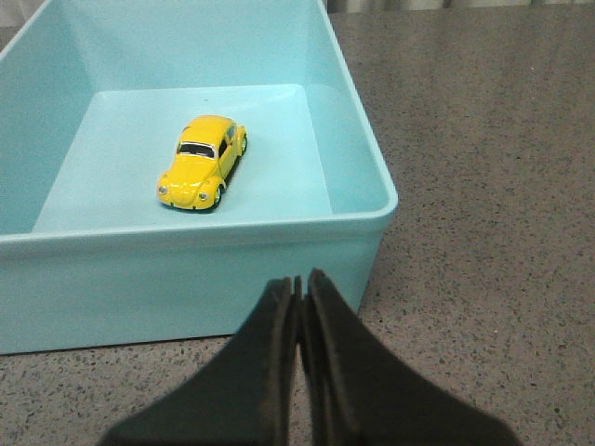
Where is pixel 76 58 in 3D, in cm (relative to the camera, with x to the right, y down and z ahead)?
(-20.9, -13.6, 43.3)

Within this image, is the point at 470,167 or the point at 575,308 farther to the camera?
the point at 470,167

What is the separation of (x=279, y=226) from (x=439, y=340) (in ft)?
0.448

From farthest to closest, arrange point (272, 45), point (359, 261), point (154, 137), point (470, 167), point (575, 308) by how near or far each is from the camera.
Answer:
1. point (272, 45)
2. point (154, 137)
3. point (470, 167)
4. point (575, 308)
5. point (359, 261)

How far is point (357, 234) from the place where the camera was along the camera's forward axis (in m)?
0.211

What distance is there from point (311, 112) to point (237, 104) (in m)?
0.078

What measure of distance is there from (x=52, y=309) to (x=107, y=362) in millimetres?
49

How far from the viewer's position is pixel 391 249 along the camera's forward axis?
0.325 m

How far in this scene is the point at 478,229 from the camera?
33.9 cm

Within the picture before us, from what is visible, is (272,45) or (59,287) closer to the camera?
(59,287)

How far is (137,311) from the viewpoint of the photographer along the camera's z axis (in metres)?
0.242

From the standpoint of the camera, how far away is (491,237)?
0.333 m

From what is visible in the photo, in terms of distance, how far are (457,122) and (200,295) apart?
0.321 meters

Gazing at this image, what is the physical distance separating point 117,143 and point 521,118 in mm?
384

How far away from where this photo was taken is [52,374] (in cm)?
25.6

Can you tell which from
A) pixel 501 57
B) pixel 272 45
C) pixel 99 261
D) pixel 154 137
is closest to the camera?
pixel 99 261

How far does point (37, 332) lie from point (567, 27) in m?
0.697

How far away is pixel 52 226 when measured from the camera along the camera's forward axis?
0.335 metres

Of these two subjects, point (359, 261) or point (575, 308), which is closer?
point (359, 261)

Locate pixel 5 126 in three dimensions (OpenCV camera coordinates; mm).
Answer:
(-196, -50, 307)

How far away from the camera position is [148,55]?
45.9 centimetres

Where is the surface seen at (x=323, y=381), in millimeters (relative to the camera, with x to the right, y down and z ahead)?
(5, 34, 88)

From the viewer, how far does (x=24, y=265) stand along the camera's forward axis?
8.01 inches
